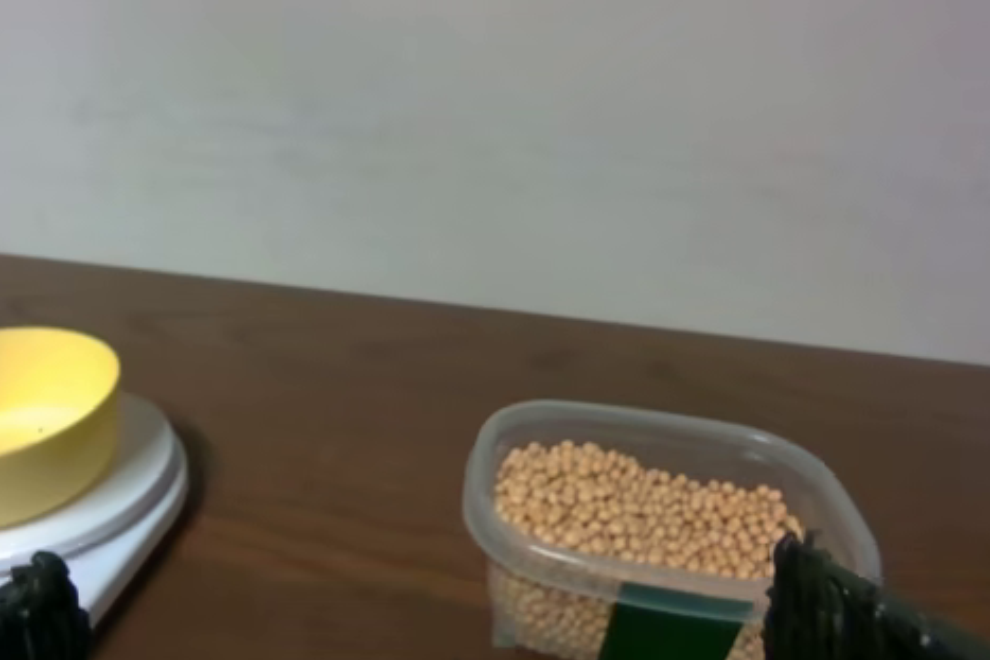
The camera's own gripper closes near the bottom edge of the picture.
Q: For the fingertips to meet the green label at (666, 641), what sideways, vertical and forward/back shift is required? No need to be exact.
A: Approximately 0.10 m to the right, 0.13 m down and 0.12 m forward.
